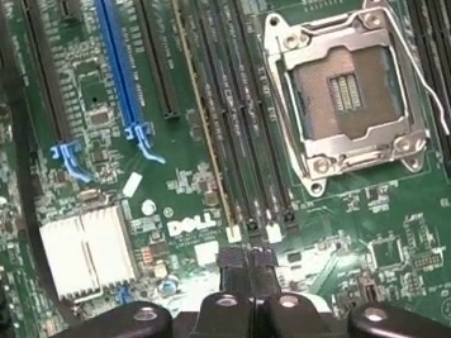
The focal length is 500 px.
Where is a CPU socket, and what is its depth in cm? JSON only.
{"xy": [340, 70], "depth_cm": 27.3}
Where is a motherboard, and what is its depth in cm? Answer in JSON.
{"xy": [236, 48], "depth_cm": 27.6}
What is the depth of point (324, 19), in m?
0.27
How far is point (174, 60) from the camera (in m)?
0.28
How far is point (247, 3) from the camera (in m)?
0.28
